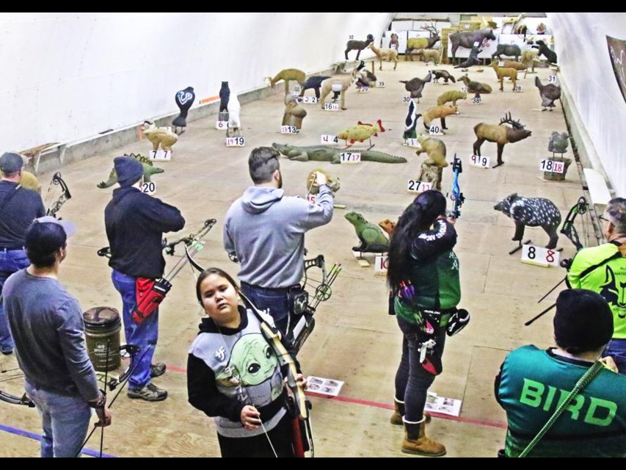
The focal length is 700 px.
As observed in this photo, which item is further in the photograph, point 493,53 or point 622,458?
point 493,53

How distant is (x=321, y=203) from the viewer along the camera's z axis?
449 cm

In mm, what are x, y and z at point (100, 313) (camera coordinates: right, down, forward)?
(-1604, 589, 5249)

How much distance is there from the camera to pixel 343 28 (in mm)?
33438

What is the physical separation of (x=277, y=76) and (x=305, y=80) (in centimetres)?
100

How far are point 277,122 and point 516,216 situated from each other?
37.7 feet

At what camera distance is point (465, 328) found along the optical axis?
6700 mm

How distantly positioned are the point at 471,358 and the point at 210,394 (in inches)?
138

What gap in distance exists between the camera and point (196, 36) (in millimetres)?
18811

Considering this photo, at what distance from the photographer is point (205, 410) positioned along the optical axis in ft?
10.2

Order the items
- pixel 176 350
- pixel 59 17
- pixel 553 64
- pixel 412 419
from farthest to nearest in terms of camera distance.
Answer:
pixel 553 64, pixel 59 17, pixel 176 350, pixel 412 419

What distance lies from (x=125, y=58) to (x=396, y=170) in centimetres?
689

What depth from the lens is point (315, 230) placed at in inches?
379

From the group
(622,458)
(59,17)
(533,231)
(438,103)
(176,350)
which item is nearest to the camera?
(622,458)

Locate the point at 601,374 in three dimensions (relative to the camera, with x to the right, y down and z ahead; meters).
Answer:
(1.07, 0.52, 2.58)

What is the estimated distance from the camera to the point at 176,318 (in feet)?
22.6

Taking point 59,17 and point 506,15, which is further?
point 506,15

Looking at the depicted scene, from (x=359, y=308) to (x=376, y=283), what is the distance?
75 centimetres

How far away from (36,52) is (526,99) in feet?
51.8

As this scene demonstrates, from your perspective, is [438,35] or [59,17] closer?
[59,17]

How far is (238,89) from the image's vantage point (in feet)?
74.2

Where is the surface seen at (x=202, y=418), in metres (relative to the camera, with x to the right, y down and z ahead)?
(-0.80, 1.34, 5.06)

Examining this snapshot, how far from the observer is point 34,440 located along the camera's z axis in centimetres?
476
